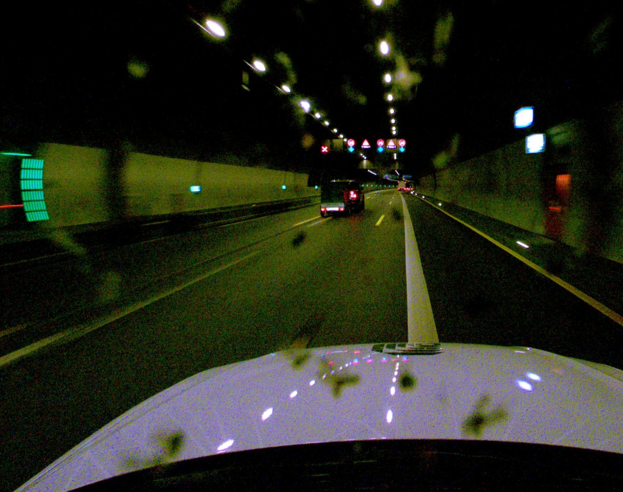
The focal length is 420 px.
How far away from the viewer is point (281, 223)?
18.1 metres

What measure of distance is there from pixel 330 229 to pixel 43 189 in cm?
1020

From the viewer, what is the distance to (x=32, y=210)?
1653cm

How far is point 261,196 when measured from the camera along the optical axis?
128 ft

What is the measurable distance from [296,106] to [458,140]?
520 inches

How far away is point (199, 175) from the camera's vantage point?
2790 centimetres

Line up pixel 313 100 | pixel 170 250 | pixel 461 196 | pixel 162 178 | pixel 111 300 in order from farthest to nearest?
pixel 313 100
pixel 461 196
pixel 162 178
pixel 170 250
pixel 111 300

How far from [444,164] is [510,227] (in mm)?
24837

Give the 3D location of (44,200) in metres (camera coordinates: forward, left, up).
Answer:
(17.01, 9.10, 1.71)

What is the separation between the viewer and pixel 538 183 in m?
11.9

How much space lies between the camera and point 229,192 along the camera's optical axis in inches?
1275

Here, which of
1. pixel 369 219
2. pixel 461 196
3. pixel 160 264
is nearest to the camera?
pixel 160 264

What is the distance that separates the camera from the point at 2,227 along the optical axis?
16.3 m

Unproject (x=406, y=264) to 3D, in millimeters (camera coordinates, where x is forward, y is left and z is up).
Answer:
(7840, -1793, -354)

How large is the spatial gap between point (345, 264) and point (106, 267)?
4612mm

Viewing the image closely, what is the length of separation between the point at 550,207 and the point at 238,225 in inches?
463

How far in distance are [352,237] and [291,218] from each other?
27.5ft

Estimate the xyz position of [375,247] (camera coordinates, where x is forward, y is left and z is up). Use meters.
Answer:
(10.14, -1.55, -0.04)

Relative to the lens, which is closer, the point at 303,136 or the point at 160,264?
the point at 160,264

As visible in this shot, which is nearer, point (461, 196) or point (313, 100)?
point (461, 196)

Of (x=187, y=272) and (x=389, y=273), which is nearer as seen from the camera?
(x=389, y=273)

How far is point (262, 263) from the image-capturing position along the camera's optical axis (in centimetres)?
889

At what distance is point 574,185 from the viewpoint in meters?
9.22
